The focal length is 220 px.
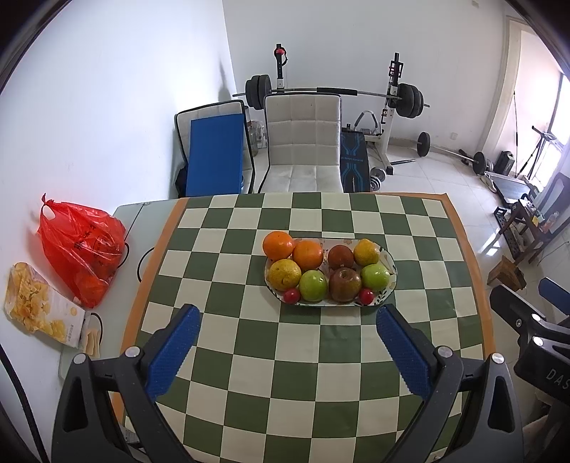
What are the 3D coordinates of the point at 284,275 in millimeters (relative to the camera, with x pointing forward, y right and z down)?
(387, -5, 60)

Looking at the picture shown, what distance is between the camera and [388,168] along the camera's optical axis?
1.757 meters

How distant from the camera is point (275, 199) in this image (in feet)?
1.949

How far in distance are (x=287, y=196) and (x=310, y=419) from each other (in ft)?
1.763

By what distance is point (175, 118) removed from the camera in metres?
0.961

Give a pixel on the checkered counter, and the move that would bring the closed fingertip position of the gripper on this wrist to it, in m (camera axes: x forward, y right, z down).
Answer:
(320, 356), offset (0.223, 0.061, 0.172)

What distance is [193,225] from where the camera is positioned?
1.842 feet

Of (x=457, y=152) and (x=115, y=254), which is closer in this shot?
(x=115, y=254)

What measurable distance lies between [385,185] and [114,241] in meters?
1.850

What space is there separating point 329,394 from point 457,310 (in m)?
0.335

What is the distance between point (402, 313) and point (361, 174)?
1.366 meters

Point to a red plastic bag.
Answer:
(80, 249)

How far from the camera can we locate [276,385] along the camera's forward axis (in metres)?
0.326

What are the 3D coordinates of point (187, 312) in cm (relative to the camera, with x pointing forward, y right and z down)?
(9.8, -5.0, 3.6)

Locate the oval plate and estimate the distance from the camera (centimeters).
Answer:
[390, 281], 40.5 centimeters

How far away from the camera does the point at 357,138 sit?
175.2cm

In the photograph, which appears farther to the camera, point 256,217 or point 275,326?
point 256,217

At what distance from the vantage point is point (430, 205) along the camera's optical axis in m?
0.550

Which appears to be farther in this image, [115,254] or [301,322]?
[115,254]

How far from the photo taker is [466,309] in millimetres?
361
